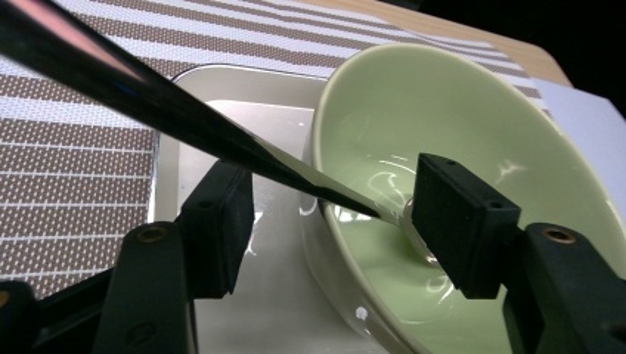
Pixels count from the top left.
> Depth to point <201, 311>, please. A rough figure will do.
11 cm
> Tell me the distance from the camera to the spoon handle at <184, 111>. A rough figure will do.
4 cm
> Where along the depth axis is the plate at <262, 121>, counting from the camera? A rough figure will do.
16 cm
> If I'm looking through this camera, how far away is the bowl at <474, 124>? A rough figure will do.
14 cm
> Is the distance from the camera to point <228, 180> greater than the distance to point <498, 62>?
No
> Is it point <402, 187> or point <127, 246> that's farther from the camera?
Point <402, 187>
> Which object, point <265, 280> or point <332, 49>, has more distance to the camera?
Point <332, 49>
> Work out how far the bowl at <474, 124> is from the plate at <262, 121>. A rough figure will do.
10 cm
